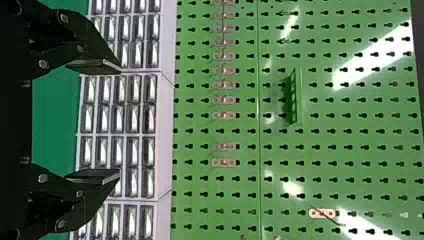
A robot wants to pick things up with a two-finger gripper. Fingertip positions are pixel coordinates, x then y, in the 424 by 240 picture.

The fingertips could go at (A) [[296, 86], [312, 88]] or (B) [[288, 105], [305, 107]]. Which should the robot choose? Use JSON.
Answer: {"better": "B", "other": "finger_hits_object"}

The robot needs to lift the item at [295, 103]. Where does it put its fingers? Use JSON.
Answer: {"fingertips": [[286, 102], [306, 104]]}

